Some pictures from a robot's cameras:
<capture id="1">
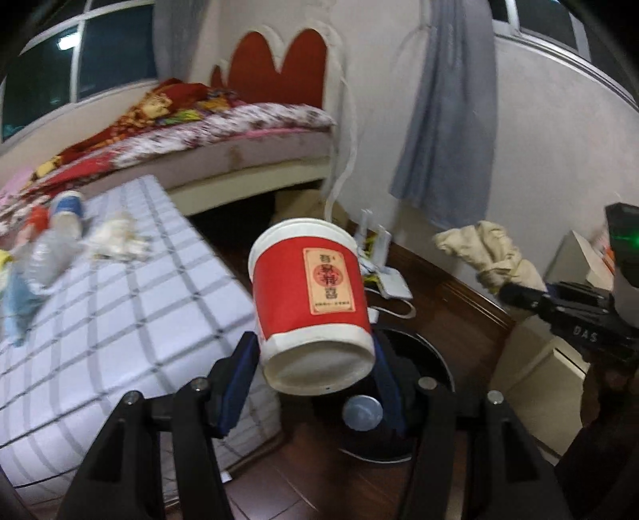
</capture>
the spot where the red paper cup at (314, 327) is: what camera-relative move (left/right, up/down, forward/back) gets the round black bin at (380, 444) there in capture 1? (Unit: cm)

14.4 centimetres to the left, 34.5 centimetres up and 32.1 centimetres back.

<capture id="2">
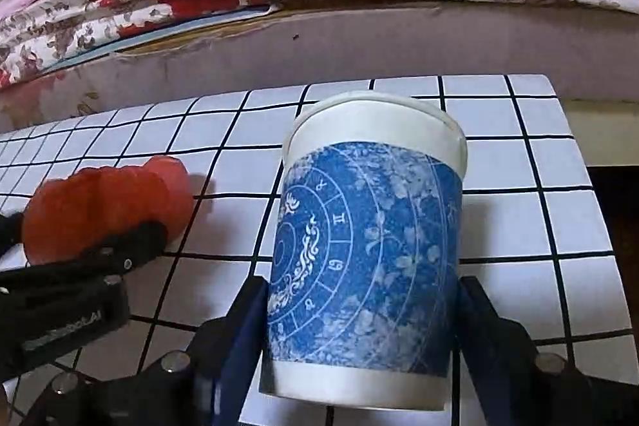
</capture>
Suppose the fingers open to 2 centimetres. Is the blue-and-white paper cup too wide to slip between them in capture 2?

Yes.

